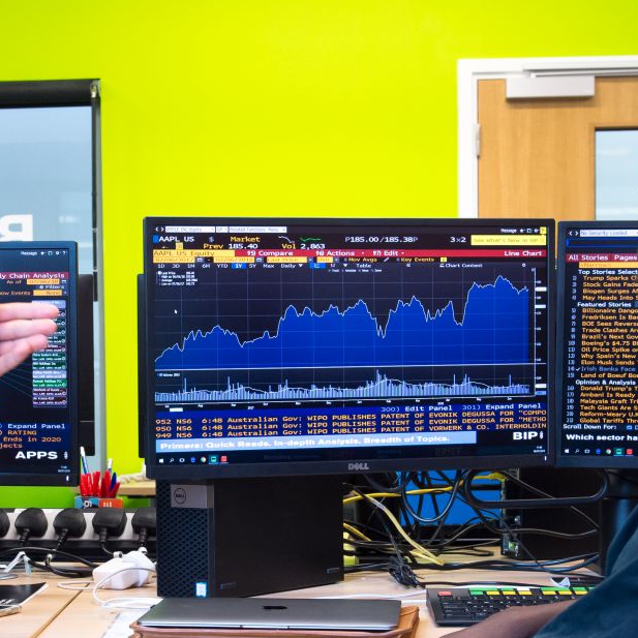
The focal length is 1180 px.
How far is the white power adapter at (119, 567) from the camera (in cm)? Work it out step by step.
Endpoints: (91, 577), (155, 567)
Real size ≈ 10.9 cm
Size in pixels = sqrt((155 - 91)^2 + (577 - 567)^2) = 65 px
Depth = focal length * real size / size in pixels = 1180 * 10.9 / 65 = 197.9 cm
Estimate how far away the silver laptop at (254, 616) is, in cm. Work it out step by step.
Endpoints: (144, 615), (400, 615)
Real size ≈ 36.0 cm
Size in pixels = 400 - 144 = 256 px
Depth = focal length * real size / size in pixels = 1180 * 36.0 / 256 = 165.9 cm
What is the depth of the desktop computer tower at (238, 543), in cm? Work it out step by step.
Endpoints: (157, 539), (342, 534)
Real size ≈ 30.0 cm
Size in pixels = sqrt((342 - 157)^2 + (539 - 534)^2) = 185 px
Depth = focal length * real size / size in pixels = 1180 * 30.0 / 185 = 191.4 cm
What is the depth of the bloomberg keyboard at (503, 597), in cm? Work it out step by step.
Endpoints: (426, 600), (591, 589)
Real size ≈ 24.2 cm
Size in pixels = sqrt((591 - 426)^2 + (600 - 589)^2) = 165 px
Depth = focal length * real size / size in pixels = 1180 * 24.2 / 165 = 173.1 cm
